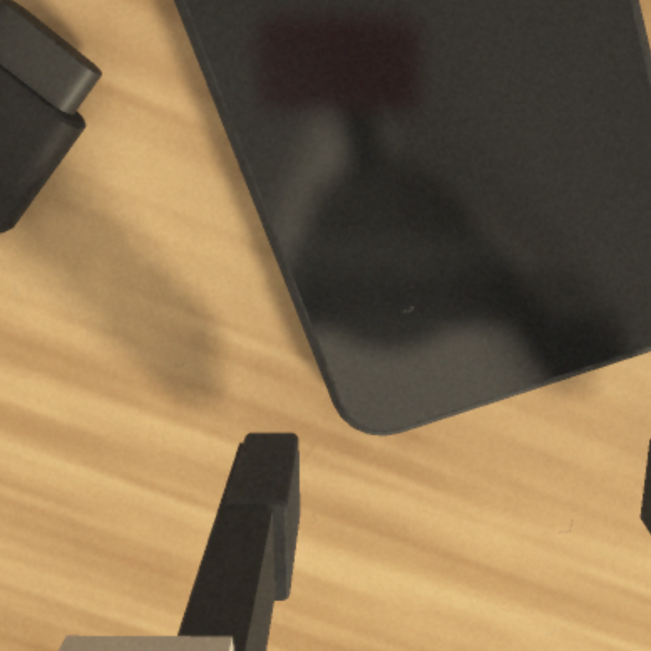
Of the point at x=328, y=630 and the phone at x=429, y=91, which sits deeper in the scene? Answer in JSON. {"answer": "point at x=328, y=630"}
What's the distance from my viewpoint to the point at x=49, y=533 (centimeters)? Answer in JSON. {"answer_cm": 15.3}
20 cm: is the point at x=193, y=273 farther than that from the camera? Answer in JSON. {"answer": false}
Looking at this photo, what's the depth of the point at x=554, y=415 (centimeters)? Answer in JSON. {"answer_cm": 14.2}
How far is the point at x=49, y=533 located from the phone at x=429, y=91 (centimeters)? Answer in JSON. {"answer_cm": 11.4}
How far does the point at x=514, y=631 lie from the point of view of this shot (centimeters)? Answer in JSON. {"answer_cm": 15.9}
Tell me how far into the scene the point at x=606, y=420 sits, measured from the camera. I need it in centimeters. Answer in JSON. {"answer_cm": 14.2}
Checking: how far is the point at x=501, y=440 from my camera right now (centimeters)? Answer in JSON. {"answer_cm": 14.4}
